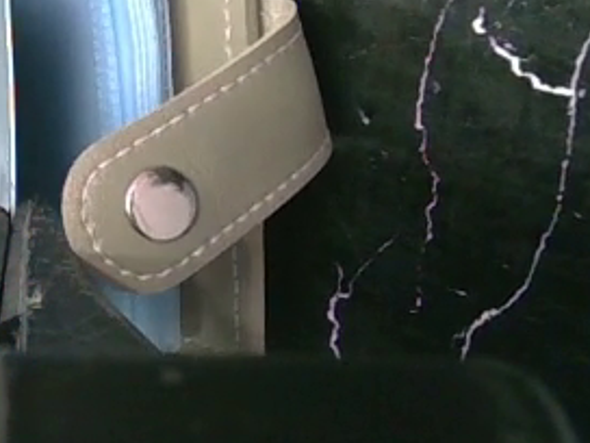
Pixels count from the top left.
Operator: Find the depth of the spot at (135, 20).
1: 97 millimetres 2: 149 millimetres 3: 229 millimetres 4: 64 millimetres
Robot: 2
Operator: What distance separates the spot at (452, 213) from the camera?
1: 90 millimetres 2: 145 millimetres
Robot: 2
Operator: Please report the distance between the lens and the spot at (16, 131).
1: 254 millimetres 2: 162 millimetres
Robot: 2
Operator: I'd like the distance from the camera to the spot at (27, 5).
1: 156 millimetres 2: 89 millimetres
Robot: 1
